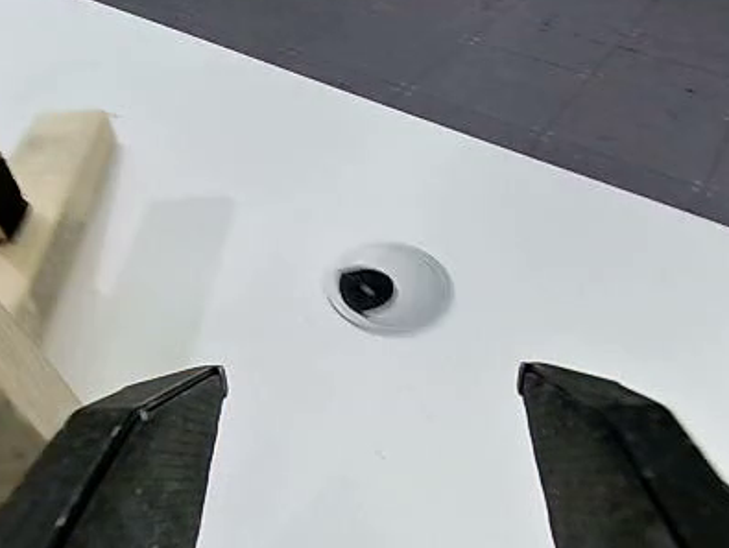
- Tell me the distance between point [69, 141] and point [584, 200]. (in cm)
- 28 cm.
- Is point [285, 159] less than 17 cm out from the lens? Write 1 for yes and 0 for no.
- 0
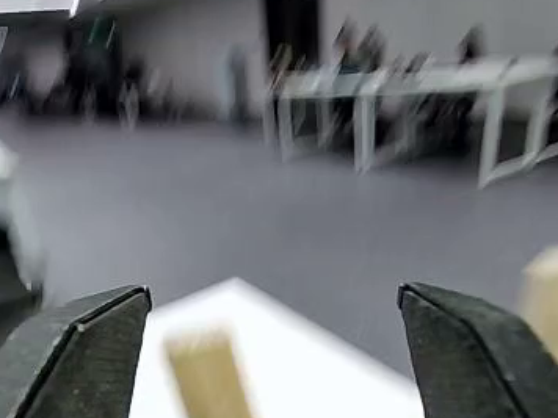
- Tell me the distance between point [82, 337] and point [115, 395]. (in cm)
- 2 cm.
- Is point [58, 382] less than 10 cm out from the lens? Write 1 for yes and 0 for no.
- 1
